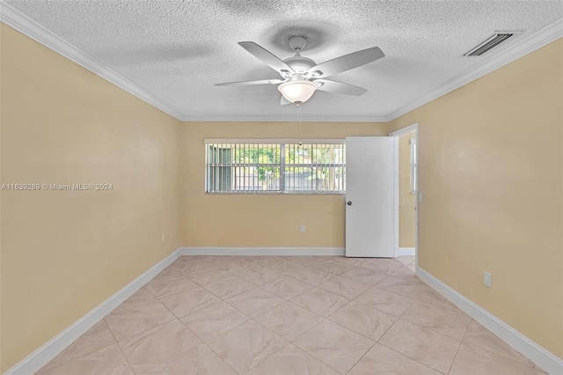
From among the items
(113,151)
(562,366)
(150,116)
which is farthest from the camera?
(150,116)

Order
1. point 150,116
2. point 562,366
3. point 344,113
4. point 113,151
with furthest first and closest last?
point 344,113
point 150,116
point 113,151
point 562,366

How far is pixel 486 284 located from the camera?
2205 mm

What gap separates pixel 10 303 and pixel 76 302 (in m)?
0.56

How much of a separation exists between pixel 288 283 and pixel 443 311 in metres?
1.67

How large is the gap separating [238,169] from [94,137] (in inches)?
90.0

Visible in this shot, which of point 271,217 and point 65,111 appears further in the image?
point 271,217

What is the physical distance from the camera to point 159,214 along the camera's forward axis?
3465mm

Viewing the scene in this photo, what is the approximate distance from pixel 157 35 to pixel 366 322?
115 inches

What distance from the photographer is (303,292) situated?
111 inches

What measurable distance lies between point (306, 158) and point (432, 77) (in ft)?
7.22

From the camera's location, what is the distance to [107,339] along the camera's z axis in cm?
200

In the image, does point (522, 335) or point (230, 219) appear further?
point (230, 219)

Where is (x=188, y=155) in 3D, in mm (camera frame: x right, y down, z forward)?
(-1598, -553, 4191)

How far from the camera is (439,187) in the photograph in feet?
9.35

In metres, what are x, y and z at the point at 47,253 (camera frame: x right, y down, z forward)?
(-1.70, 0.48, 1.77)

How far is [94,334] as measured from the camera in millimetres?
2070

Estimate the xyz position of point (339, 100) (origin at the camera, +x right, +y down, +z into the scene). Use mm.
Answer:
(788, -1167, 3277)

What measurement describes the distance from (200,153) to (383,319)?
11.6 feet

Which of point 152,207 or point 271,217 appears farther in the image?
point 271,217

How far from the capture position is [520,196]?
74.1 inches

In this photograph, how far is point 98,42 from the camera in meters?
1.87

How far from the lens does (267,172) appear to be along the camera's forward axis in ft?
14.1
